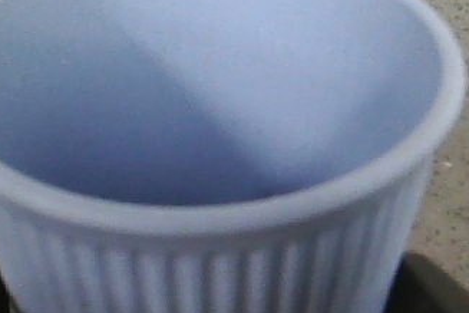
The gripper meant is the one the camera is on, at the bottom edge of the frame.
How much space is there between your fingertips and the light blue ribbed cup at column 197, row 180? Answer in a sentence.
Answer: The gap between the jaw tips and the light blue ribbed cup at column 197, row 180 is about 2.5 inches.
